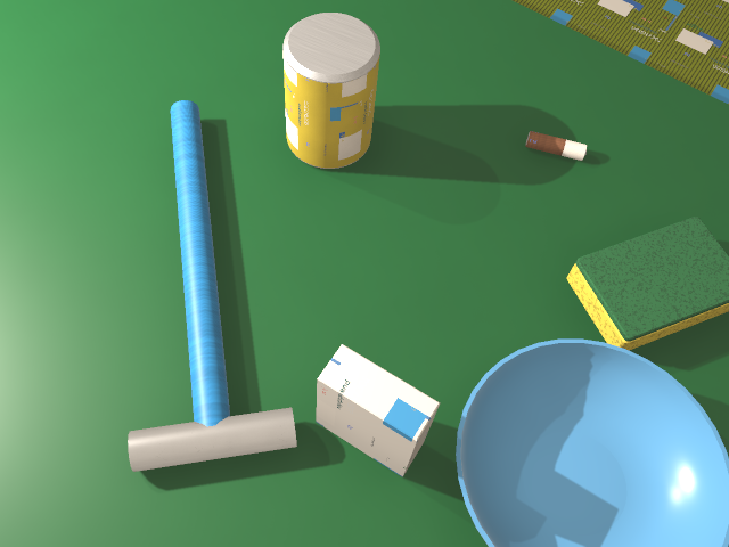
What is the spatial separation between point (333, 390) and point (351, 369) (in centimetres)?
1.7

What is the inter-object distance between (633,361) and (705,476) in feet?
0.280

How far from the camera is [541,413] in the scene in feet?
1.789

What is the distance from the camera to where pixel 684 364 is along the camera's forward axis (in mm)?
579

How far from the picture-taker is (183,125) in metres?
0.632

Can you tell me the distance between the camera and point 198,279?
55.9 cm

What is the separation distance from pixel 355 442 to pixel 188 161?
266 mm

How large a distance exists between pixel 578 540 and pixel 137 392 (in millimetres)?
318

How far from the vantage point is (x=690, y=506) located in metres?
0.505

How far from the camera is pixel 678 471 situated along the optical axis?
1.705 feet

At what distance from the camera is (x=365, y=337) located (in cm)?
57.3

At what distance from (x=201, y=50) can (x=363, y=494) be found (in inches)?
17.24

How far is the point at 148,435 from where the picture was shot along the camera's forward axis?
49.8 cm

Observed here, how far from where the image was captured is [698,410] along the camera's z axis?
512 millimetres

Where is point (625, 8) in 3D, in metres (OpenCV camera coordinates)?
(0.649, -0.658, 1.912)

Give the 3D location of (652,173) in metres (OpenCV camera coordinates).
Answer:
(0.249, -0.087, 0.669)

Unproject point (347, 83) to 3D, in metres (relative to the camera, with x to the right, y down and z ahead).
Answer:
(-0.012, -0.140, 0.562)

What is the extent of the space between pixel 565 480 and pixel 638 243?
0.194 m
